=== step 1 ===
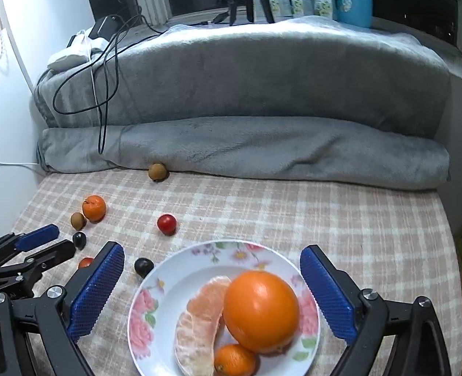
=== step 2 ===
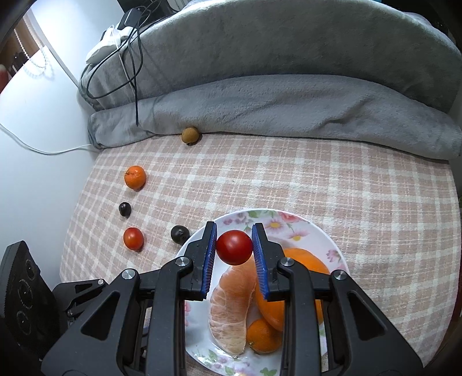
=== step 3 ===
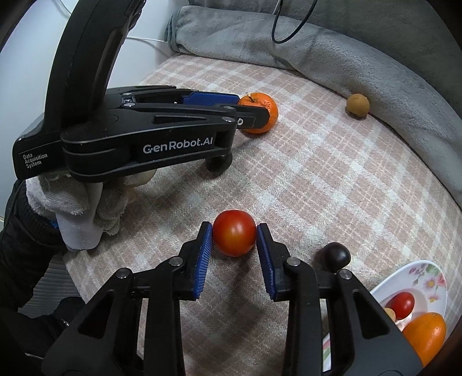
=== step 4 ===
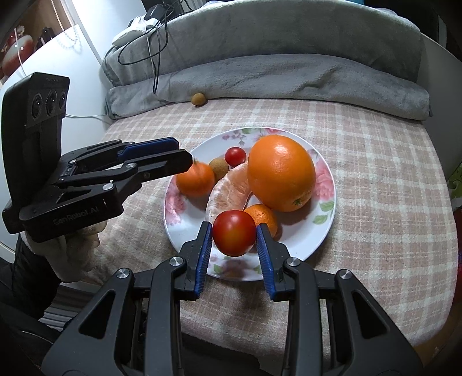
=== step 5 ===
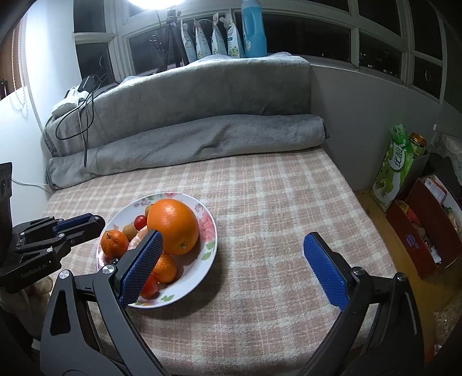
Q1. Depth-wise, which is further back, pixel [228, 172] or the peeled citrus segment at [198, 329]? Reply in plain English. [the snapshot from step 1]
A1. I think pixel [228, 172].

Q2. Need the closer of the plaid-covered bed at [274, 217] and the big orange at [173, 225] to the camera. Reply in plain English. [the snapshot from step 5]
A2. That's the big orange.

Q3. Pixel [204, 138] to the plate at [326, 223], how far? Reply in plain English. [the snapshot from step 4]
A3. ~0.222 m

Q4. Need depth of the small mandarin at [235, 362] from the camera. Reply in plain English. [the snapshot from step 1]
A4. The small mandarin at [235, 362] sits about 0.143 m away.

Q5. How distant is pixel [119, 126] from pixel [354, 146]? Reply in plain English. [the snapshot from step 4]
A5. Roughly 0.553 m in a straight line.

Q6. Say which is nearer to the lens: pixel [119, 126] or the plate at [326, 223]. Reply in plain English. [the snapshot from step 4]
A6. The plate at [326, 223] is nearer.

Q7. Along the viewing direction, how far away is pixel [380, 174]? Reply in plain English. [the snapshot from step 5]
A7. Roughly 0.480 m.

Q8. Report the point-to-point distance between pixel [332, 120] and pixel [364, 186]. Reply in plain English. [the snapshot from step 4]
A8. Best guess: 0.126 m.

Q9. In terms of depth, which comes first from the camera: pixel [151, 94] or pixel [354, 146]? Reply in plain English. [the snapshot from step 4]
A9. Pixel [354, 146], it seems.

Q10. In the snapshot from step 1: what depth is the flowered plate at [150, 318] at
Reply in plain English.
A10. 0.187 m from the camera.

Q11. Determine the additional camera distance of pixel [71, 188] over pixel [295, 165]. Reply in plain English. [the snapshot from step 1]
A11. 0.061 m more distance.

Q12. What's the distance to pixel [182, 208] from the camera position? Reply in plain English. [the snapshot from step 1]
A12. Pixel [182, 208] sits about 0.314 m away.

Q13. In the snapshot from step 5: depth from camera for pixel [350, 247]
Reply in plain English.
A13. I'd say 0.188 m.

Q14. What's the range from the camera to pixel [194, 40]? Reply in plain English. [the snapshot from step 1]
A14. Pixel [194, 40] sits about 0.258 m away.

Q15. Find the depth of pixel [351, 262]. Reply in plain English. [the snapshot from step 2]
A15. Somewhere near 0.144 m.

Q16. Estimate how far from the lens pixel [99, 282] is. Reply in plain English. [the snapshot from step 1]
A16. Looks like 0.075 m.

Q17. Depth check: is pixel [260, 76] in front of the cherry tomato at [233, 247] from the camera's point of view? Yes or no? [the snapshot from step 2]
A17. no

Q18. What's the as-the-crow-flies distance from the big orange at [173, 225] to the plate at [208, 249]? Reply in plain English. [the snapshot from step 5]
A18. ~0.048 m

